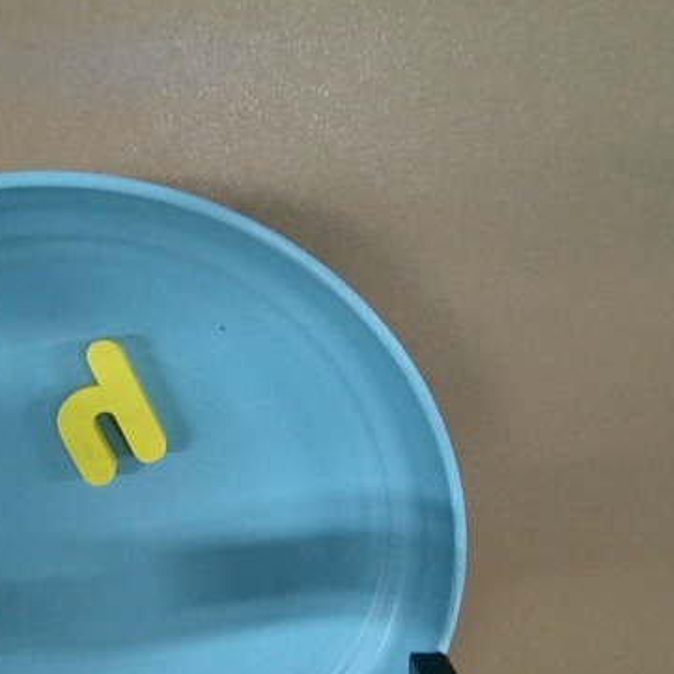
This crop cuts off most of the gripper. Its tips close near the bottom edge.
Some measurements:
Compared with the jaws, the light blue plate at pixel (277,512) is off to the right.
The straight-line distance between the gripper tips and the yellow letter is 6.4 centimeters.
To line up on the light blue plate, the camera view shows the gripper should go up.
